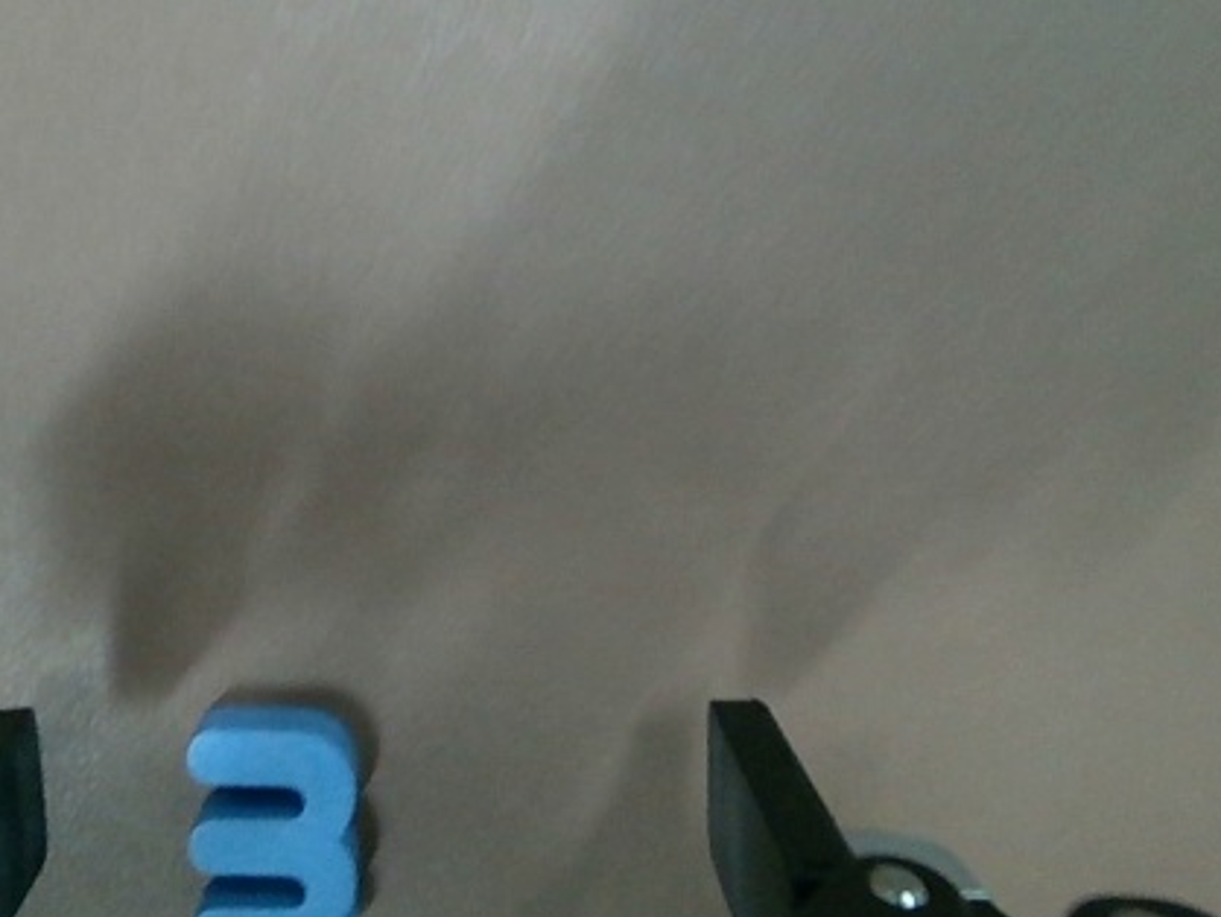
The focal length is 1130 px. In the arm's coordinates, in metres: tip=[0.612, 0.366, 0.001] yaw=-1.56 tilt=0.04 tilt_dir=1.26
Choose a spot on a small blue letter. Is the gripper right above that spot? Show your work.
Small blue letter: pixel (273, 842)
Going straight down, the gripper lands at: (378, 707)
Gap right in the image ≈ -0.014 m
Gap up in the image ≈ -0.016 m
Image right, in the arm's axes = (cos(yaw), sin(yaw)) = (cos(-1.56), sin(-1.56)) = (0.011, -1.000)
Image up, in the arm's axes = (-sin(yaw), cos(yaw)) = (1.000, 0.011)
Move = gap right × image right + gap up × image up = -0.014 × (0.011, -1.000) + (-0.016) × (1.000, 0.011) = (-0.016, 0.014) m
New position = tip + move = (0.612, 0.366) + (-0.016, 0.014) = (0.596, 0.380) m
Length of the move = √((-0.016)² + 0.014²) = 0.021 m
Lined up (within 0.02 m)? 0.021 ≥ 0.02, so no
